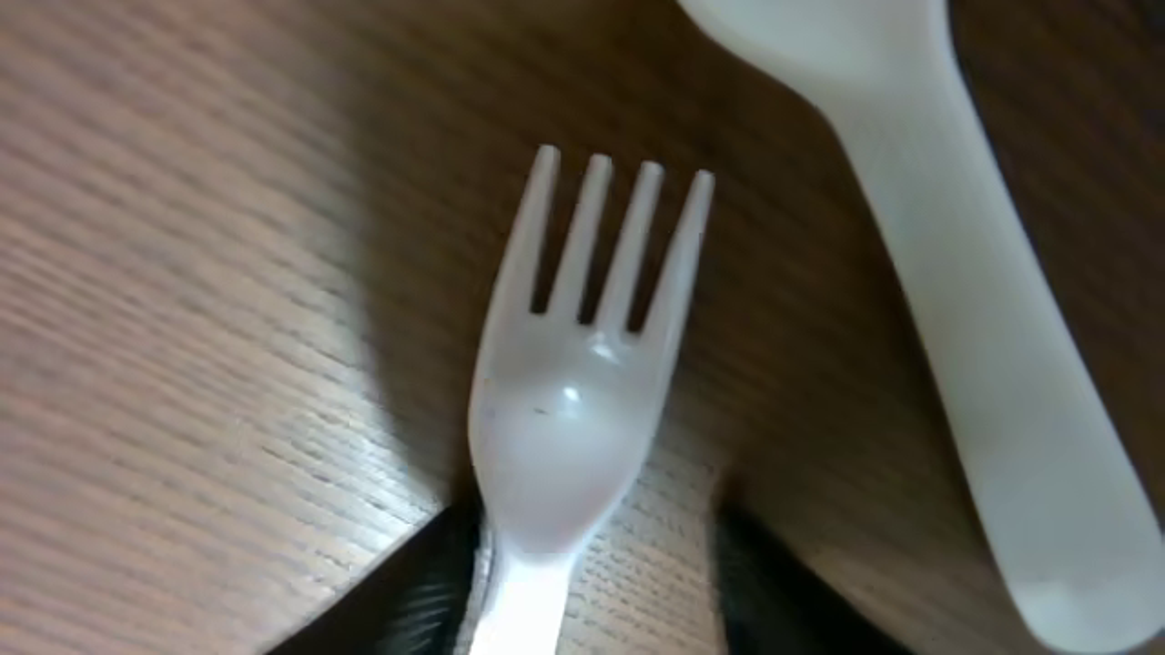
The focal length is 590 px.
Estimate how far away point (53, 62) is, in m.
0.07
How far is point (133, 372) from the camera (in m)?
0.08
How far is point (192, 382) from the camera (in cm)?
8.4
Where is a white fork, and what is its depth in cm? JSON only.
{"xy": [568, 410], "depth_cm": 7.8}
